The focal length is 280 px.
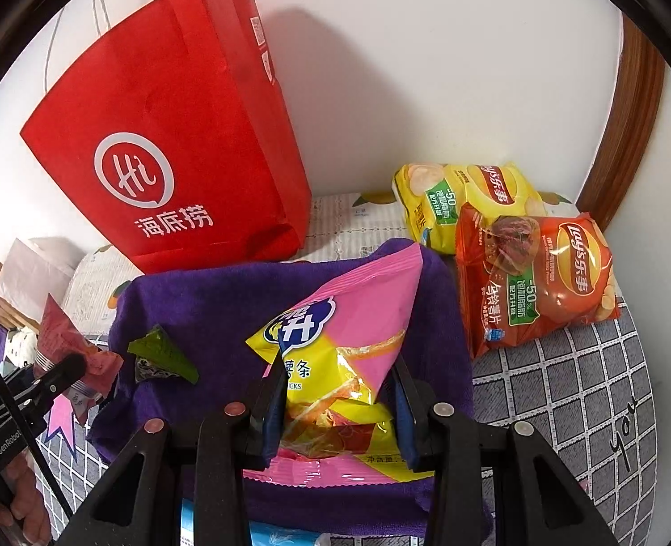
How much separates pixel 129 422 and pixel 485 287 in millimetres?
363

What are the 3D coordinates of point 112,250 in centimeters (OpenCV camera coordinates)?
(-40.0, -4.6, 37.3)

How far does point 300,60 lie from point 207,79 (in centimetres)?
13.5

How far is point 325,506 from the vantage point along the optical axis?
14.6 cm

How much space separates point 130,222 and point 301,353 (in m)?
0.245

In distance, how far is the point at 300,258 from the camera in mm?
288

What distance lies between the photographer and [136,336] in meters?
0.246

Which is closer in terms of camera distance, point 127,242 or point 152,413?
point 152,413

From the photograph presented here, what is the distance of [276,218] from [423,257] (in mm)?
128

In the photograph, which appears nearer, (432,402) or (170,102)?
(432,402)

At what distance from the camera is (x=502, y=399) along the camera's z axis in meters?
0.173

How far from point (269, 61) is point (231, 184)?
123 millimetres

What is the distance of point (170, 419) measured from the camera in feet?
0.655

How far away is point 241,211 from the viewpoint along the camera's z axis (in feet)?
0.713

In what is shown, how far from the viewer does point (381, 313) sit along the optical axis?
0.099 m

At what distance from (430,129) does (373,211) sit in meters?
0.121

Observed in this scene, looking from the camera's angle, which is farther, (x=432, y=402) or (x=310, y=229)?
(x=310, y=229)

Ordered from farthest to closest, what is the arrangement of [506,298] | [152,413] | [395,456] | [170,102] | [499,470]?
1. [152,413]
2. [506,298]
3. [170,102]
4. [395,456]
5. [499,470]

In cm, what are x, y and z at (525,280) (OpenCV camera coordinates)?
(14.8, 0.4, 17.7)

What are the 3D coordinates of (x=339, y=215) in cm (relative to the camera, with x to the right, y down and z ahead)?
(0.5, -6.7, 31.8)

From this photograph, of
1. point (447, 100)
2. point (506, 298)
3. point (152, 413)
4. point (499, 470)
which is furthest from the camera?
point (447, 100)

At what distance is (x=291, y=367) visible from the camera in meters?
0.093

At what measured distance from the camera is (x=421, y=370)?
0.183m
